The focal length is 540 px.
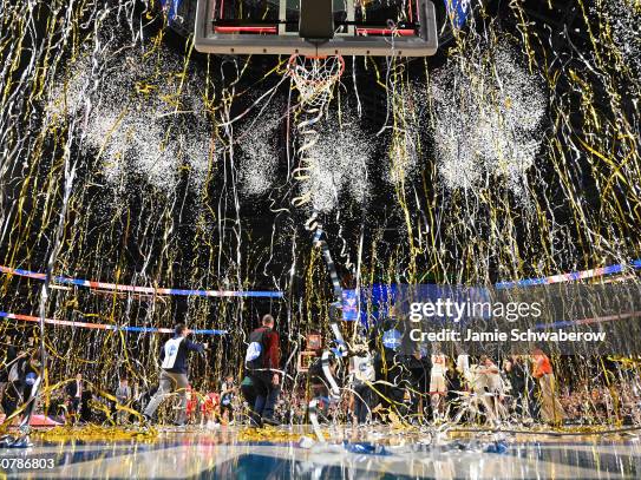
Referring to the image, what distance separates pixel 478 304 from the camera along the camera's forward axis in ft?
34.9

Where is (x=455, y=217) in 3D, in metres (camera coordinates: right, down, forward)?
(3.62, -0.60, 14.33)

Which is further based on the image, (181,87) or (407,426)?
(181,87)

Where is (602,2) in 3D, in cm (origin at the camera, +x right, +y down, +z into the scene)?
(377, -317, 709)

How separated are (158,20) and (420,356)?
6.78m

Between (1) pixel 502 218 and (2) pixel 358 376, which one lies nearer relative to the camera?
(2) pixel 358 376

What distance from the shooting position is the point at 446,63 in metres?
8.24

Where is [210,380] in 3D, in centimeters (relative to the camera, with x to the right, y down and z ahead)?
(-478, 612, 2342)

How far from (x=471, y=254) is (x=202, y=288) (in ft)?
39.7

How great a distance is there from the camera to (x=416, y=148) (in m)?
11.1

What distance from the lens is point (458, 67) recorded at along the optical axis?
8390 mm

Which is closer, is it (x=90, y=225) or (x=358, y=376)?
(x=358, y=376)

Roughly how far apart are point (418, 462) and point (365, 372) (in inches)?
127

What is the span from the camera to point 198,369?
24.0 m

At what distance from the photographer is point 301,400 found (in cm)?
1429

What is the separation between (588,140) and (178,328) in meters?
8.15

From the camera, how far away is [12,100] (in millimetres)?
8349

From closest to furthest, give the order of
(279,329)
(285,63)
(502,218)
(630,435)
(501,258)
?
(630,435)
(285,63)
(502,218)
(501,258)
(279,329)

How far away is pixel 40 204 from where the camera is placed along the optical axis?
13.6m

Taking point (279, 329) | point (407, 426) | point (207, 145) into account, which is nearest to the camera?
point (407, 426)

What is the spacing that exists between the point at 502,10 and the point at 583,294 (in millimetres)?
9826

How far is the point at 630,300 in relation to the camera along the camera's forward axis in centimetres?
1210

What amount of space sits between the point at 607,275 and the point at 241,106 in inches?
462
